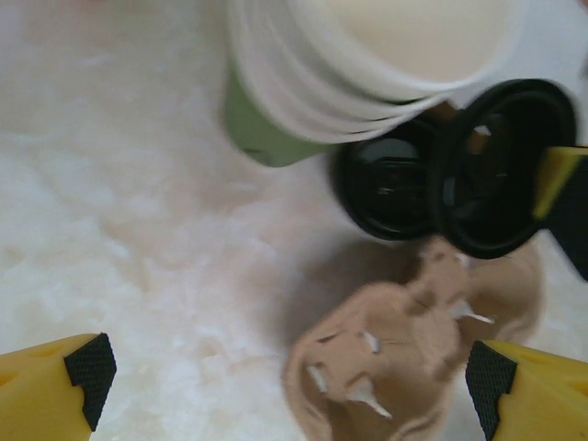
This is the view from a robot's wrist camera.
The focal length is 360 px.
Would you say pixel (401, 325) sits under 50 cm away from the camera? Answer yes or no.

Yes

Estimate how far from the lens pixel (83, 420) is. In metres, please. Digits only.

0.083

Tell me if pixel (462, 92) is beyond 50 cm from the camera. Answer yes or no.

No

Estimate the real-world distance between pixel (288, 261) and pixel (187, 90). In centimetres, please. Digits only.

13.2

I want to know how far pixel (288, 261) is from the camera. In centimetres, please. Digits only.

25.0

